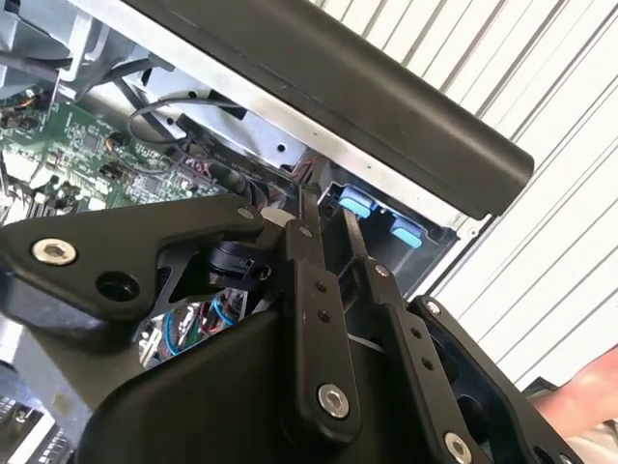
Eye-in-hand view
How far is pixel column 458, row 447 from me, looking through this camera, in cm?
The depth is 6.8 centimetres.

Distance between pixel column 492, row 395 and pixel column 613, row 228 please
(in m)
0.366 metres or so.

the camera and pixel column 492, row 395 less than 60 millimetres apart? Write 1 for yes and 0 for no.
0

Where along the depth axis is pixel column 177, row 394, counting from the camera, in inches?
Pixel column 177, row 394 sits about 2.4 inches away.

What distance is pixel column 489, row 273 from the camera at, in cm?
Looks like 38.5 centimetres.

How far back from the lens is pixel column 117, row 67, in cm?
Around 20.9 centimetres.

